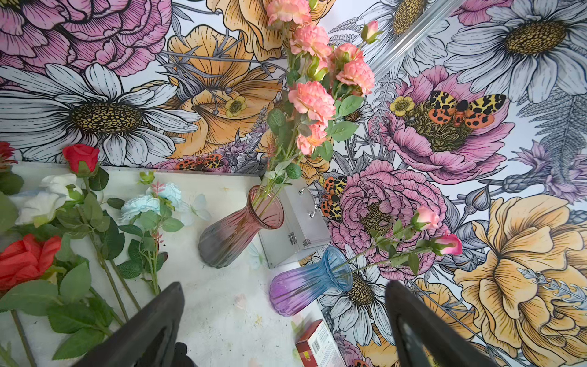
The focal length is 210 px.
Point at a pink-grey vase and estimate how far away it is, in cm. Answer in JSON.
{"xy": [225, 239], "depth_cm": 46.7}
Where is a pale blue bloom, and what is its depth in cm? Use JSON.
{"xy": [143, 203], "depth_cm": 41.9}
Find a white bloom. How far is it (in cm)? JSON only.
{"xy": [72, 109], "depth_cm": 35.2}
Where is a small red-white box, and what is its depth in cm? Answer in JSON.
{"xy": [316, 346], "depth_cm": 55.1}
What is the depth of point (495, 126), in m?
0.52
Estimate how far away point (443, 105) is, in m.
0.58
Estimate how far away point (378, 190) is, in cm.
67.6
